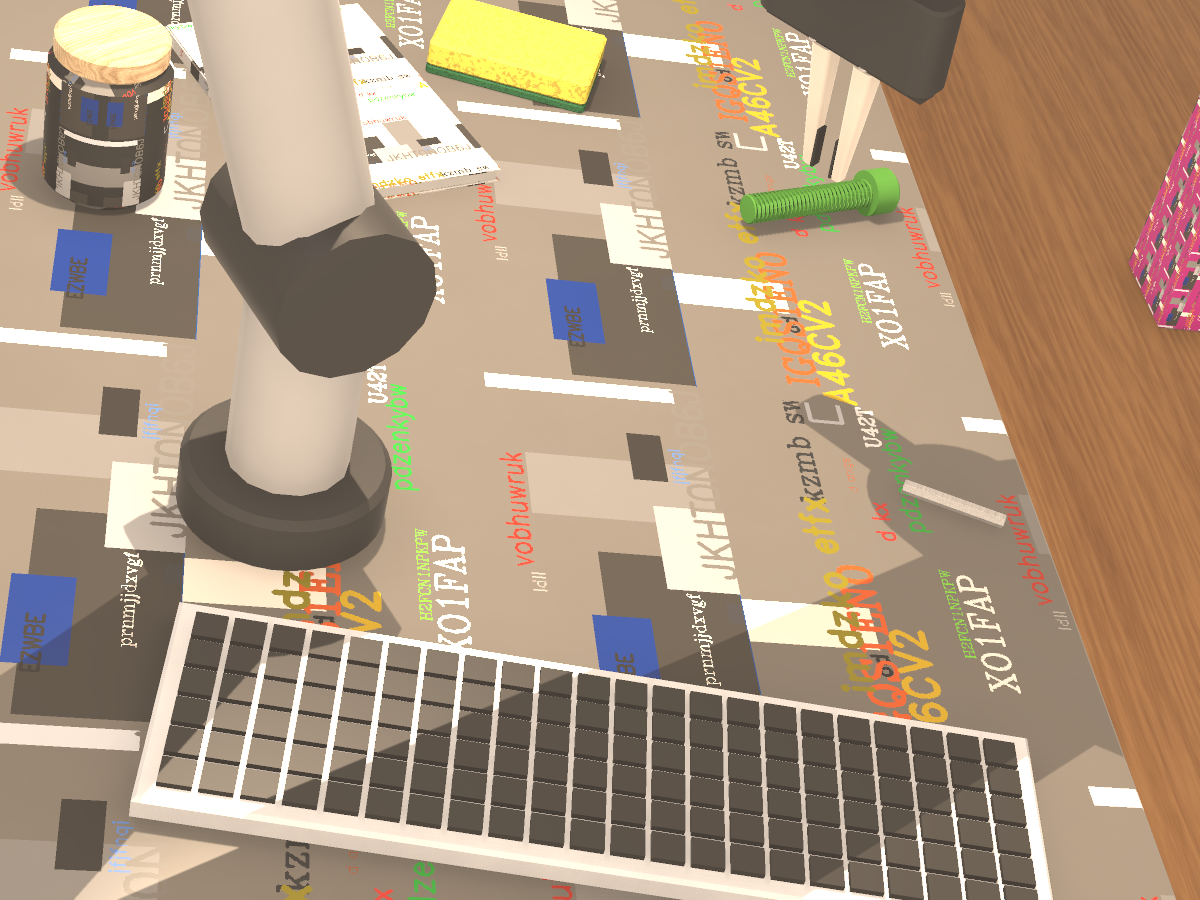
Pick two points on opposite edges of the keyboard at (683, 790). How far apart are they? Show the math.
Real size: about 43.2 cm
Opposite edges: (153, 709), (1043, 845)
Size in the image = sqrt((1043 - 153)^2 + (845 - 709)^2) = 900 px
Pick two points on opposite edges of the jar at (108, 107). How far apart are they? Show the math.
Real size: about 7.3 cm
Opposite edges: (45, 104), (170, 110)
Size in the image = sqrt((170 - 45)^2 + (110 - 104)^2) = 125 px
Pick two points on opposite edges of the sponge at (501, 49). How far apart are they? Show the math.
Real size: about 11.5 cm
Opposite edges: (435, 32), (596, 75)
Size in the image = sqrt((596 - 435)^2 + (75 - 32)^2) = 167 px
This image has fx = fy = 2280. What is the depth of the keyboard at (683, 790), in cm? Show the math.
Distance from the camera = focal length * real size / size in the image = 2280 * 43.2 / 900 = 109.4 cm
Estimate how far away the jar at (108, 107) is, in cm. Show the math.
Distance from the camera = focal length * real size / size in the image = 2280 * 7.3 / 125 = 133.2 cm
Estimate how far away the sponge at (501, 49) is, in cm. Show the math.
Distance from the camera = focal length * real size / size in the image = 2280 * 11.5 / 167 = 157.0 cm
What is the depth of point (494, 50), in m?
1.56
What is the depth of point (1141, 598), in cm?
227.9
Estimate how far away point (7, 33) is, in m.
1.50
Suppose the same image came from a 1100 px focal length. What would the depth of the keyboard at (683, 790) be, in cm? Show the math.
Distance from the camera = focal length * real size / size in the image = 1100 * 43.2 / 900 = 52.8 cm
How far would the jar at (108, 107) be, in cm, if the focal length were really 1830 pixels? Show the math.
Distance from the camera = focal length * real size / size in the image = 1830 * 7.3 / 125 = 106.9 cm
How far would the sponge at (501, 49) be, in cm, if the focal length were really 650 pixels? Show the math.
Distance from the camera = focal length * real size / size in the image = 650 * 11.5 / 167 = 44.8 cm
